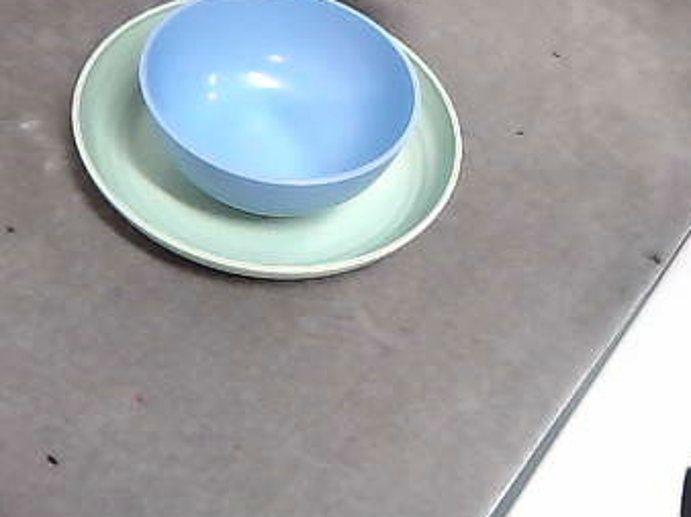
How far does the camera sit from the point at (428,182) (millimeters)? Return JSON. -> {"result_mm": 497}
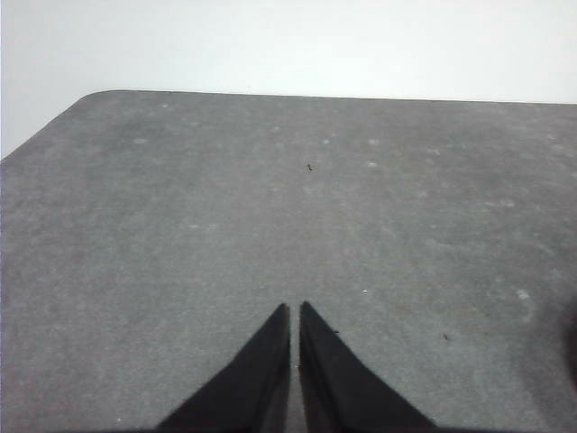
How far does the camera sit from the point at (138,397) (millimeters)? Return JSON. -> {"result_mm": 228}
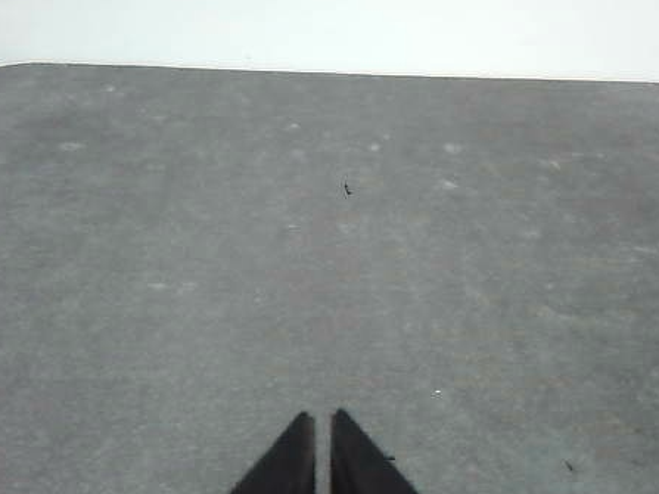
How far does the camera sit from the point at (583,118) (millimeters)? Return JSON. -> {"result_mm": 638}
